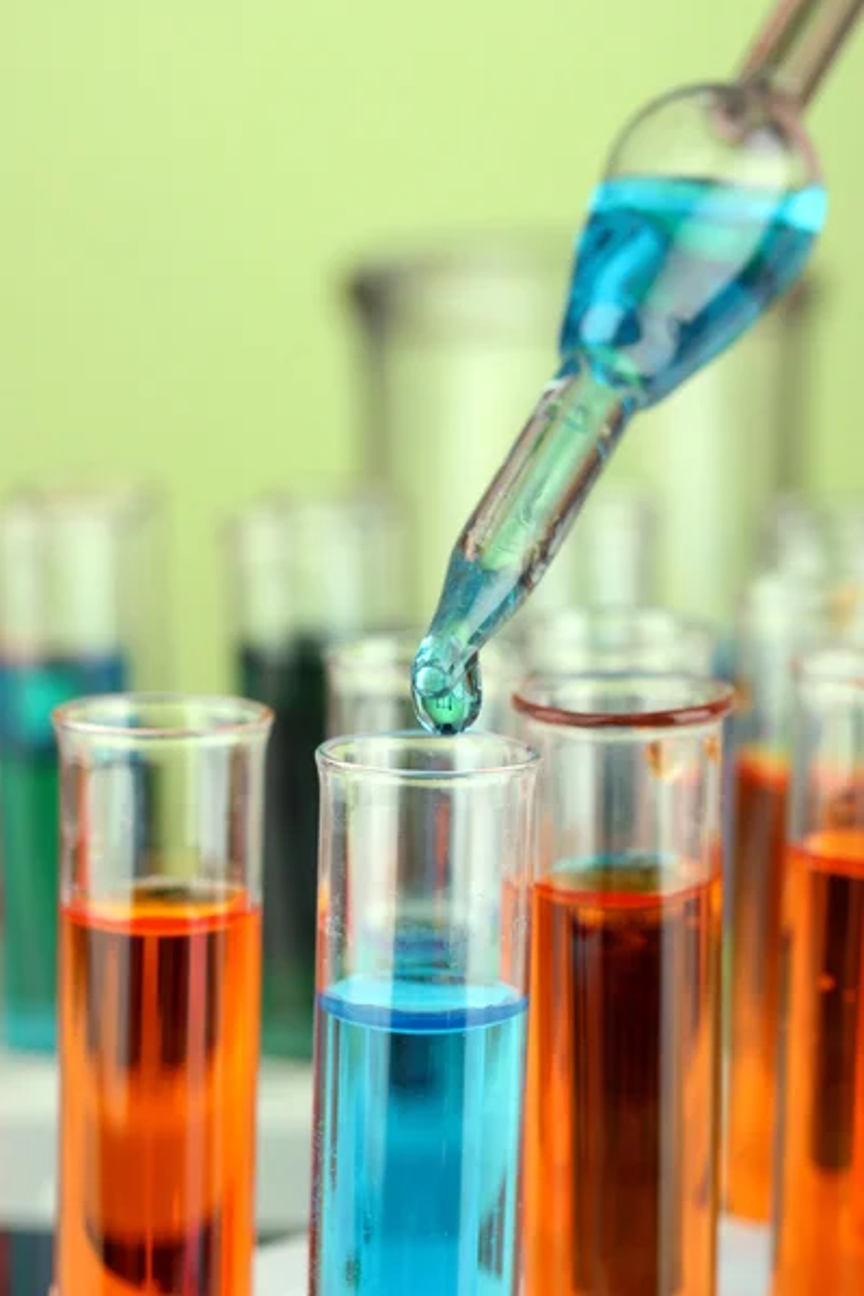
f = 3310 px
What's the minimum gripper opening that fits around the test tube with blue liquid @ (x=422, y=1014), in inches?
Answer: approx. 0.6 inches
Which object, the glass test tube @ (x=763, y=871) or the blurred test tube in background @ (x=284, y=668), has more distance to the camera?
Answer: the blurred test tube in background
